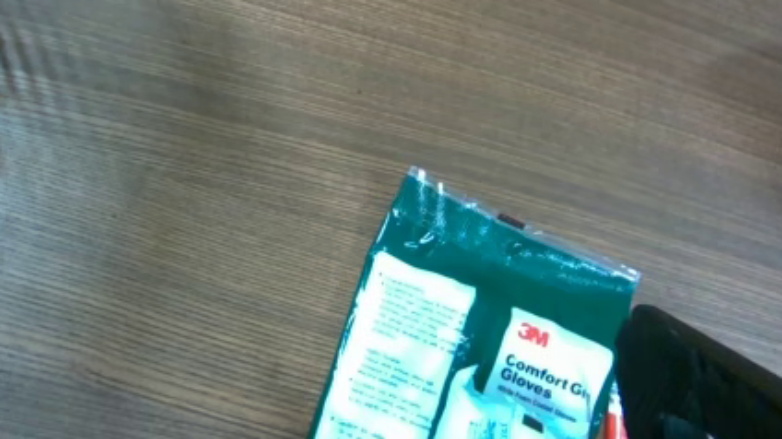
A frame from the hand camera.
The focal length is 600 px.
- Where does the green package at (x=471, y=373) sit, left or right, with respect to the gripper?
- Right
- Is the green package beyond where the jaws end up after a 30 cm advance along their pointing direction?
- No
